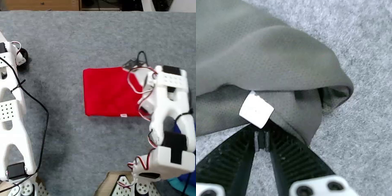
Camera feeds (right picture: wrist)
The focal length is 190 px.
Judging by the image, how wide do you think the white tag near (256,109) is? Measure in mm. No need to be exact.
Roughly 21mm.
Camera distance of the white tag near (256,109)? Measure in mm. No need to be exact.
Roughly 137mm.
